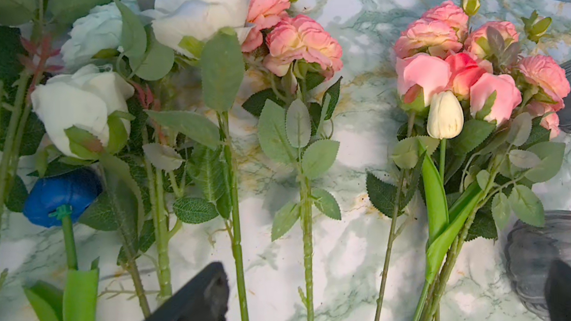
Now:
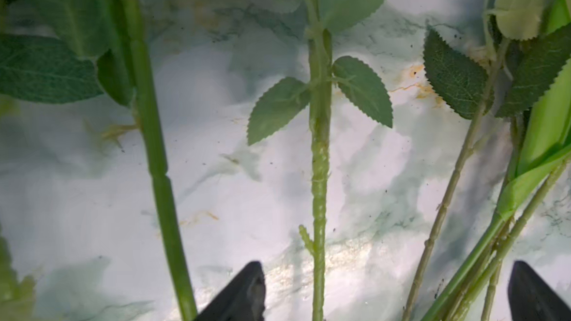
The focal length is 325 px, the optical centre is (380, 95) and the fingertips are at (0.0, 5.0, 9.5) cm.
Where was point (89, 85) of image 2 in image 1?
[210, 214]
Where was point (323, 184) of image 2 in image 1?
[310, 260]
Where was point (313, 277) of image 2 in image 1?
out of view
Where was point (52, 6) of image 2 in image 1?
[203, 182]
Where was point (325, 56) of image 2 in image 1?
[306, 189]
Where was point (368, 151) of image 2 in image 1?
[339, 249]
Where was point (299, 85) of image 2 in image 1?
[295, 205]
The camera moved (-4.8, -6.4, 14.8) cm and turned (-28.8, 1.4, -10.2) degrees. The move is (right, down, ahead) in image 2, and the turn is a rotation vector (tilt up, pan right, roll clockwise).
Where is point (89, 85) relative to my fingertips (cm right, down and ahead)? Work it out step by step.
Match in image 1: (210, 214)
Lens distortion: small
With the camera's turn undone = (210, 214) rotated by (28.8, -1.4, 10.2) degrees = (201, 15)
Parallax in x = 201 − 89 = 112 px
Pixels from centre = 201 − 380 = -179 px
Depth = (focal length × move right − pixels from centre × move ahead) / parallax = (325 × (-4.8) − (-179) × 14.8) / 112 = (-1560 − (-2649.2)) / 112 = 1089.2 / 112 = 9.7 cm
Right of the camera = (x − centre x) × depth / focal length = (89 − 380) × 9.7 / 325 = -8.7 cm
Down from the camera = (y − centre y) × depth / focal length = (85 − 95) × 9.7 / 325 = -0.3 cm
From the fingertips = (right, down, depth) − fingertips = (-8.7, -0.3, 9.7) − (0.0, 5.0, 9.5) = (-8.7, -5.3, 0.2) cm
Between the fingers? no
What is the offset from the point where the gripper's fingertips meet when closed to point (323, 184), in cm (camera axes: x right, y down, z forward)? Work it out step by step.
Match in image 1: (310, 260)
Lens distortion: small, but non-square pixels can throw off triangulation
Depth ≈ 14.1 cm
Right of the camera ≈ -2.5 cm
Down from the camera ≈ 3.6 cm
From the fingertips = (right, down, depth) − fingertips = (-2.5, 3.6, 14.1) − (0.0, 5.0, 9.5) = (-2.5, -1.4, 4.6) cm
Between the fingers? no
